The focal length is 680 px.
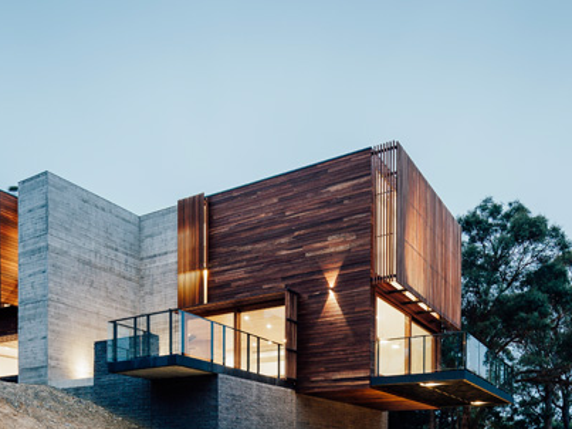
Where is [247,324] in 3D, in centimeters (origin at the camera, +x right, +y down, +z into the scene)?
(-95, 284, 1803)

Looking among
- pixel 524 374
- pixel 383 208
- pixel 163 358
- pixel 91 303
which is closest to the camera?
pixel 163 358

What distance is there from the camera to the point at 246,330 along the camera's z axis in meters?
18.0

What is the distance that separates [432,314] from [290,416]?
5507 millimetres

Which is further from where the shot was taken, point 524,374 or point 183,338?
point 524,374

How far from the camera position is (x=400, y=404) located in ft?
63.0

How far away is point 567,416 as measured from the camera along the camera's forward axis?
31208 mm

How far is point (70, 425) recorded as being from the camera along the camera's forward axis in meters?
13.6

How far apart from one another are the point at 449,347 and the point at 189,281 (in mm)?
7296

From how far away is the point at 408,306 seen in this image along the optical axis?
18318 millimetres

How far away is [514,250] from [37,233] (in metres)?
18.6

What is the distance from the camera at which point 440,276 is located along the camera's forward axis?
787 inches

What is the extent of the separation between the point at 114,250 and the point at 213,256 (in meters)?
4.71

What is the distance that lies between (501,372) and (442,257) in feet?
12.1

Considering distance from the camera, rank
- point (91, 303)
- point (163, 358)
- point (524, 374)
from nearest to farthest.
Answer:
point (163, 358)
point (91, 303)
point (524, 374)

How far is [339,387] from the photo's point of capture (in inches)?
640

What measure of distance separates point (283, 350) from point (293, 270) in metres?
1.96

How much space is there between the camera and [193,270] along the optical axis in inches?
749

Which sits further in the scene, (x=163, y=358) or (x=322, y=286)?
(x=322, y=286)

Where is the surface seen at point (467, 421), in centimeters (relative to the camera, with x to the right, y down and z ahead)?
(738, 836, 2742)

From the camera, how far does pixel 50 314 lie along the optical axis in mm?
19454

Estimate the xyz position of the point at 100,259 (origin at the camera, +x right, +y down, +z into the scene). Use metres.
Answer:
(-5.61, 1.34, 21.56)

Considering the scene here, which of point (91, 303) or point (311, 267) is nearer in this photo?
point (311, 267)
